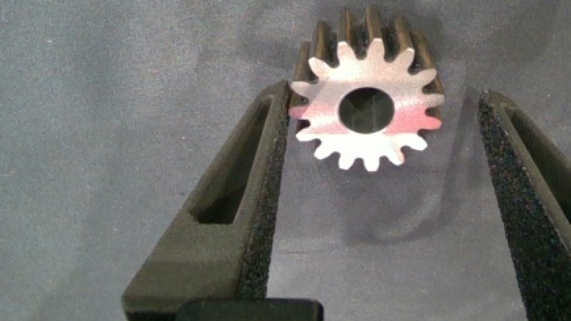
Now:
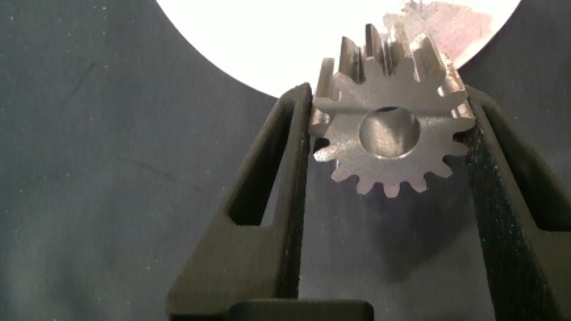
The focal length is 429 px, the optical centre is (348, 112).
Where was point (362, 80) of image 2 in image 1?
moved
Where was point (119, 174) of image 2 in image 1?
out of view
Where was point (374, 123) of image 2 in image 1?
moved
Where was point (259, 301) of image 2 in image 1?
on the gripper
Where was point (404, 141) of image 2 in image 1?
moved
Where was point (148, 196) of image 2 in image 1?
out of view
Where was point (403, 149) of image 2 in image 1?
moved
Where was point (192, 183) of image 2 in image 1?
out of view
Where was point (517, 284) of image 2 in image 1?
on the gripper
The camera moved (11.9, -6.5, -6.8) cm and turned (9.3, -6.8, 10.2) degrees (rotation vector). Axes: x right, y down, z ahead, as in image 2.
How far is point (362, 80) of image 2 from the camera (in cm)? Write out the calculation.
In image 1: it moved, so can't triangulate
Depth by eye ≈ 10.3 cm
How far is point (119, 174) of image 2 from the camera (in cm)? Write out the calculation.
In image 1: out of view, so can't triangulate
Depth by eye ≈ 18.5 cm
